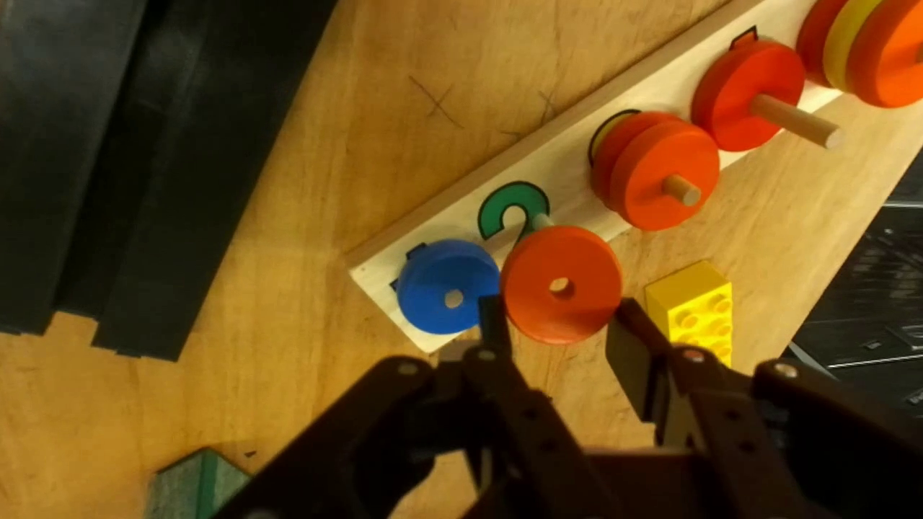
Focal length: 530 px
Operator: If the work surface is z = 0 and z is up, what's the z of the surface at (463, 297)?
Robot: 2.2 cm.
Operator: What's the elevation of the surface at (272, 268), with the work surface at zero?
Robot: 0.0 cm.
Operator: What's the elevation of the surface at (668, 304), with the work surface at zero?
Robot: 1.6 cm.
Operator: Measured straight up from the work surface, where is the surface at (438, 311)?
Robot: 2.2 cm.
